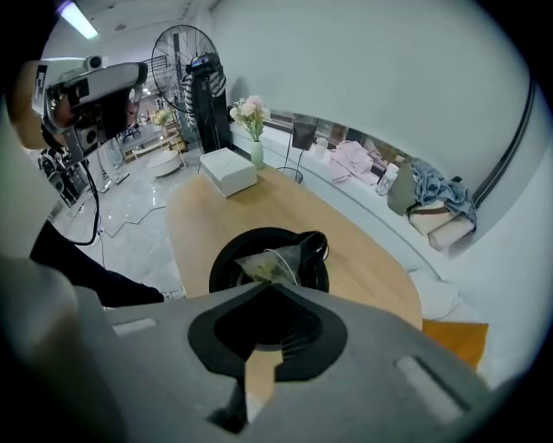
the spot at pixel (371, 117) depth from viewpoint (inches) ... 23
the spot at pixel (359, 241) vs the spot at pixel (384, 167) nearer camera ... spot at pixel (359, 241)
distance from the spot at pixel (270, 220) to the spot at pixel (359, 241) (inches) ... 11
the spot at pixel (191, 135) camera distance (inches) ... 72
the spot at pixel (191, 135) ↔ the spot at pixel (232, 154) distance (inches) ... 87
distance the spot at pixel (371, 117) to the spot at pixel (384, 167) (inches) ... 15
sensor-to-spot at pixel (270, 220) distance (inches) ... 15
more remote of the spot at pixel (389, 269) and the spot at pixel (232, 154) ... spot at pixel (232, 154)
